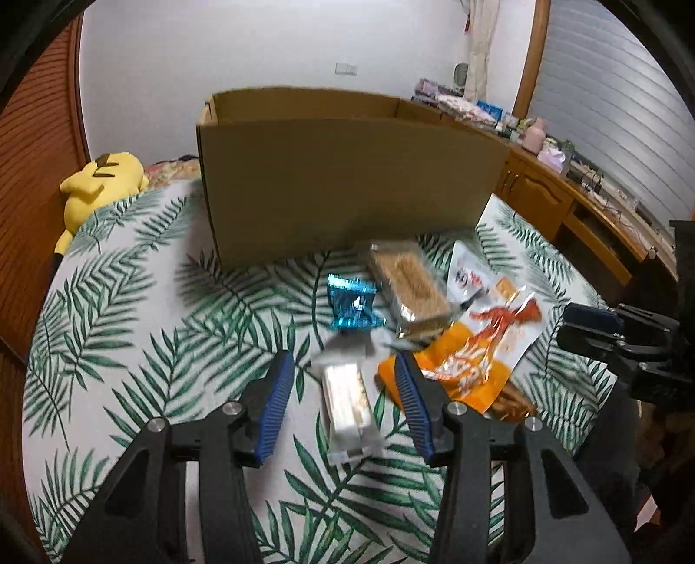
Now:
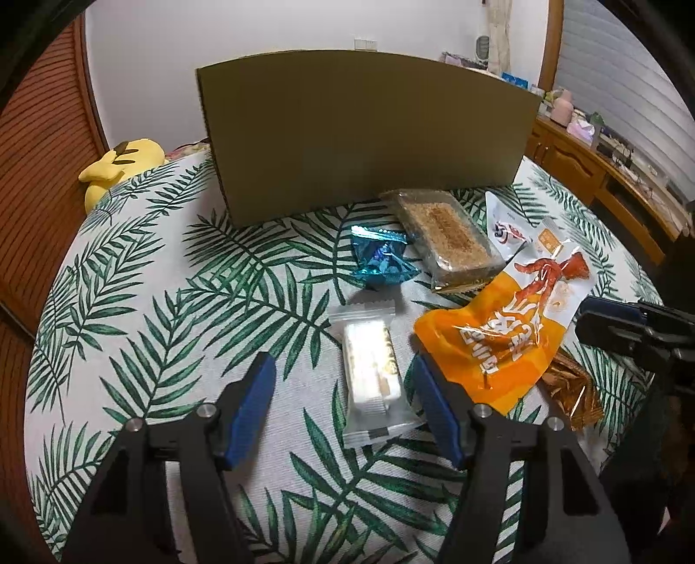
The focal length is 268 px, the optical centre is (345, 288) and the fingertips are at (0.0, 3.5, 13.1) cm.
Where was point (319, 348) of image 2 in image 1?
[303, 385]
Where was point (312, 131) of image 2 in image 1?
[296, 190]
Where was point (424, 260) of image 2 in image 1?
[391, 307]
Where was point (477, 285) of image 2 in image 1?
[435, 331]
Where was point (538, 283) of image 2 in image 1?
[490, 330]
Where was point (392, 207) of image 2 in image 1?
[364, 257]
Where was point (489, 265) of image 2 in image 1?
[447, 314]
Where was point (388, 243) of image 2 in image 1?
[360, 296]
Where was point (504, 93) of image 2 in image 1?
[473, 147]
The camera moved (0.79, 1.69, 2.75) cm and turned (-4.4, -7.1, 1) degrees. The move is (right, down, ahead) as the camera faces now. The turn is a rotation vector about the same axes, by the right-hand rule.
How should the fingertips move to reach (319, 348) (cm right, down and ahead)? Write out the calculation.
Same point in image 1: (303, 385)
Lens distortion: too large to triangulate
Depth ≈ 13.2 cm
Right of the camera = (x - centre x) × depth / focal length = (319 - 345) × 13.2 / 268 = -1.3 cm
Down from the camera = (y - centre y) × depth / focal length = (348 - 288) × 13.2 / 268 = 3.0 cm
From the fingertips = (right, down, depth) - fingertips = (-1.3, 3.0, 13.2) - (0.0, 3.5, 13.1) = (-1.3, -0.5, 0.1) cm
Is that point where the fingertips would close? yes
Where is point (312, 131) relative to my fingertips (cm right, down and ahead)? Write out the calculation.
Same point in image 1: (296, 190)
Lens distortion: too large to triangulate
Depth ≈ 14.8 cm
Right of the camera ≈ -2.1 cm
Down from the camera ≈ -10.0 cm
From the fingertips = (right, down, depth) - fingertips = (-2.1, -10.0, 14.8) - (0.0, 3.5, 13.1) = (-2.1, -13.5, 1.7) cm
Is that point where the fingertips would close? no
